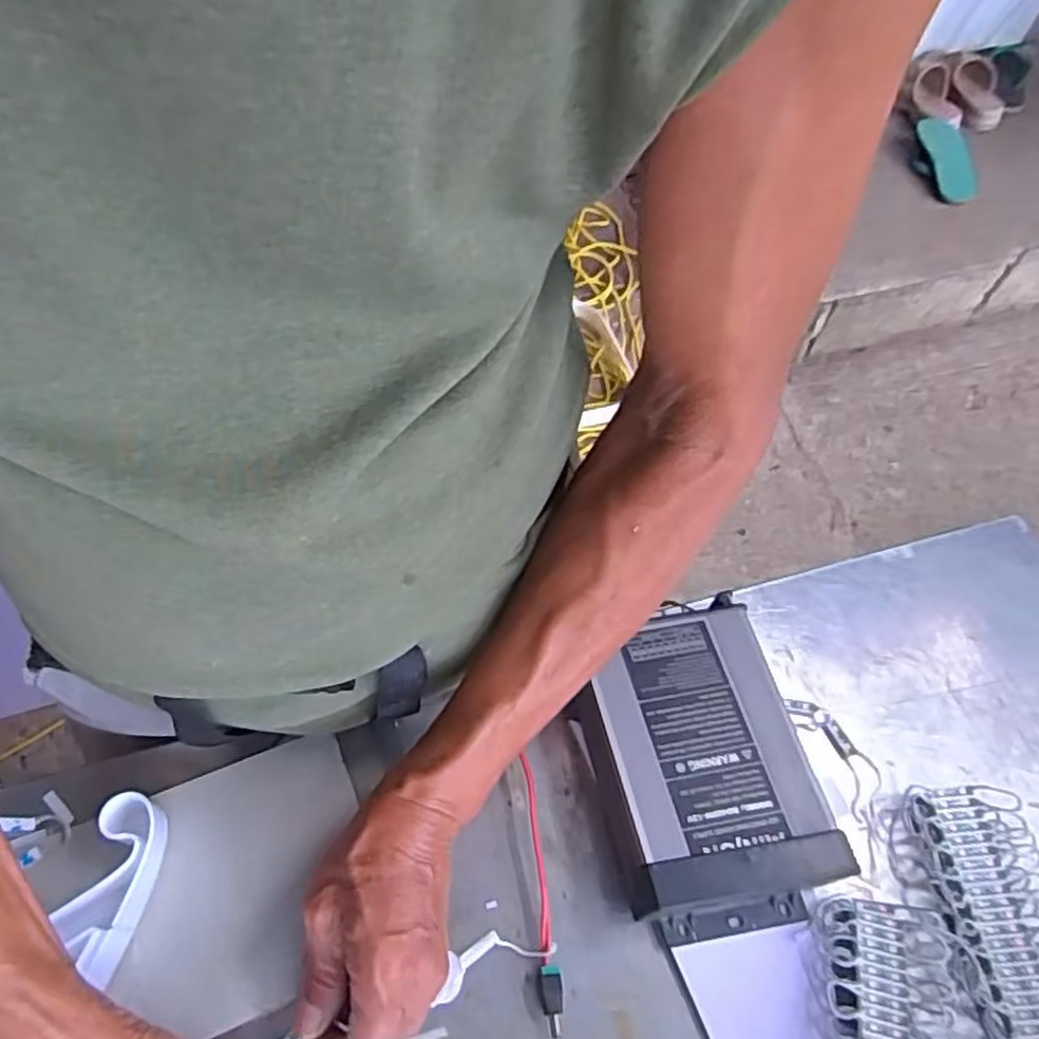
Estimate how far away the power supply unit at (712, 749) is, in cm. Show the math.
Edge pixels: (650, 620), (783, 924)
True span ≈ 19.6 cm
Span in pixels = √((783 − 650)² + (924 − 620)²) = 332 px
Focal length ≈ 740 px
Depth = focal length × true span / span in pixels = 740 × 19.6 / 332 = 43.7 cm
